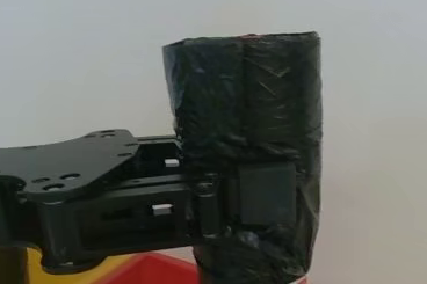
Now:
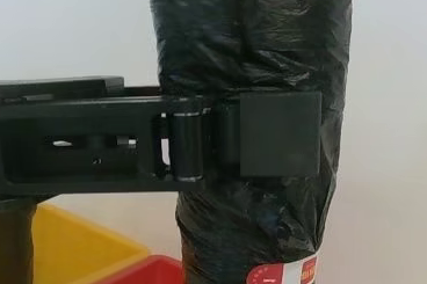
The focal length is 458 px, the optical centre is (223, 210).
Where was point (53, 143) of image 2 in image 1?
[109, 216]
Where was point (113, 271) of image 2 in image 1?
[106, 271]
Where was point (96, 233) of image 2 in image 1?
hidden
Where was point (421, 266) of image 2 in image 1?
[381, 244]
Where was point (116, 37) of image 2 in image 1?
[87, 47]
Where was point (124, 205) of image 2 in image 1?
hidden
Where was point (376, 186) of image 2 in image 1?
[338, 176]
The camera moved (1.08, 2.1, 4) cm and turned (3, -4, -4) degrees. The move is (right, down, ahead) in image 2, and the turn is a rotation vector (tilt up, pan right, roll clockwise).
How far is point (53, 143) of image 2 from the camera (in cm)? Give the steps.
Same point in image 1: (109, 216)
Lens distortion: small
With the camera's turn undone = (109, 216) rotated by (-3, 4, 4) degrees = (141, 233)
Shift in y = 233 - 143 = 90 px
Pixels from centre = 233 - 210 = 23 px
Depth = (focal length · move down - pixels from centre · move ahead) / shift = (458 · 2.1 - 23 · 4) / 90 = (961.8 - 92) / 90 = 869.8 / 90 = 9.7 cm
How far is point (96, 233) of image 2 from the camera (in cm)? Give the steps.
Same point in image 1: hidden, so can't triangulate
Depth by eye ≈ 46.4 cm
